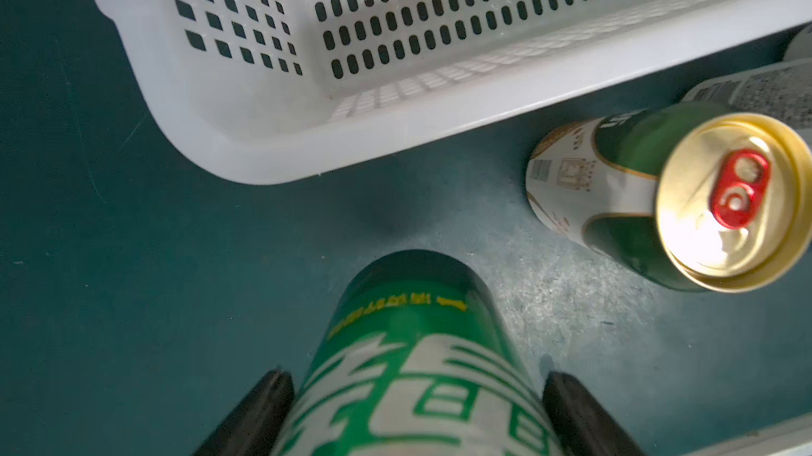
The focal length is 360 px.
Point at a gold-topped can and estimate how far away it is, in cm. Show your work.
Position in the image: (685, 187)
Opposite edges: (667, 286), (678, 105)
Size in pixels = √((678 − 667)² + (286 − 105)²) = 181 px
Actual size ≈ 5.9 cm
Distance from the camera = focal length × actual size / size in pixels = 360 × 5.9 / 181 = 11.7 cm
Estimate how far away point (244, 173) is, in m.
0.119
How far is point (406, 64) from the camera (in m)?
0.214
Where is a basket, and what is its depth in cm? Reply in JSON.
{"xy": [319, 50], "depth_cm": 21.2}
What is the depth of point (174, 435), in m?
0.234
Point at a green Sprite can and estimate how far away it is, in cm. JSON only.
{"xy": [415, 436], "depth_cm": 5.7}
